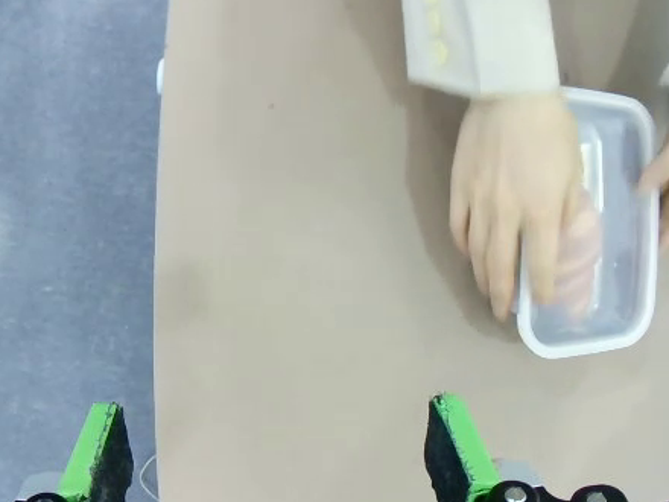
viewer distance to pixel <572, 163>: 13.0 in.
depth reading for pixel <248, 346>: 15.2 in.
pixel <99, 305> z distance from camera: 48.1 in.
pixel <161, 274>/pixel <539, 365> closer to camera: Pixel <161, 274>.
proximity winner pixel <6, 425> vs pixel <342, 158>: Pixel <342, 158>.
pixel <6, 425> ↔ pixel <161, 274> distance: 46.3 in.
